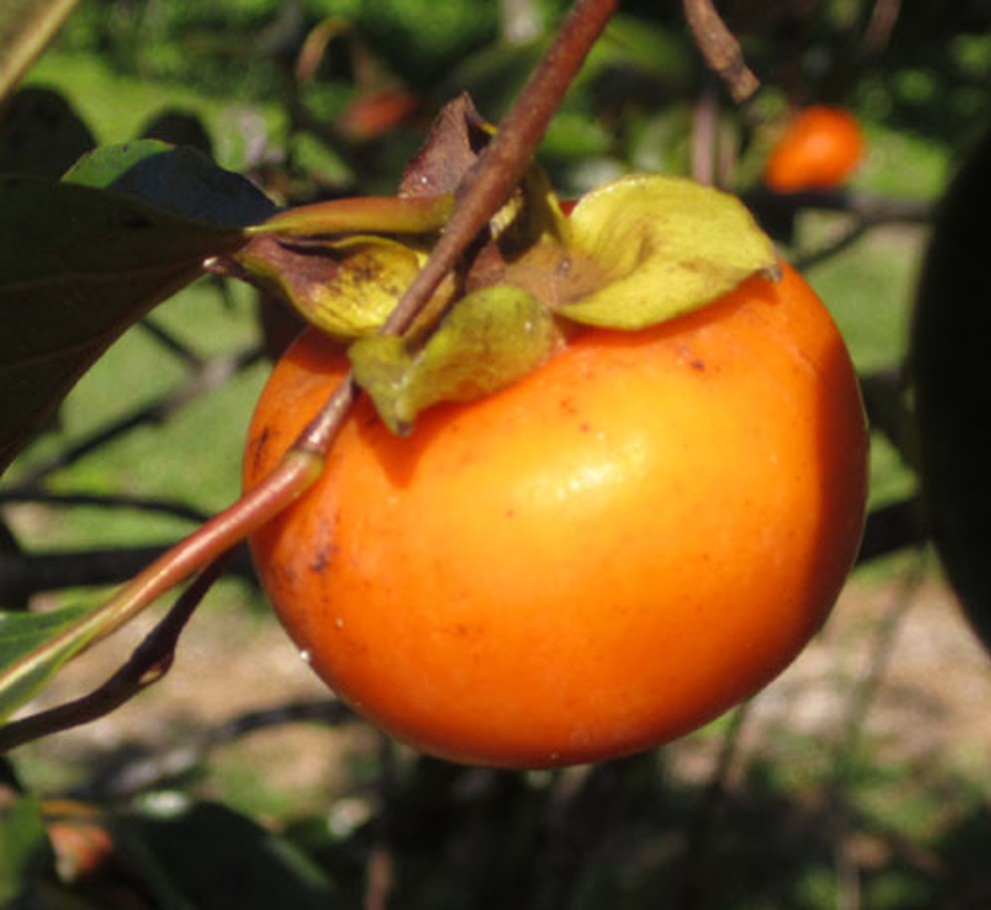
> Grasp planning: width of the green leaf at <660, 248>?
22 millimeters
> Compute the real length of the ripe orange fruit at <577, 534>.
66 millimeters
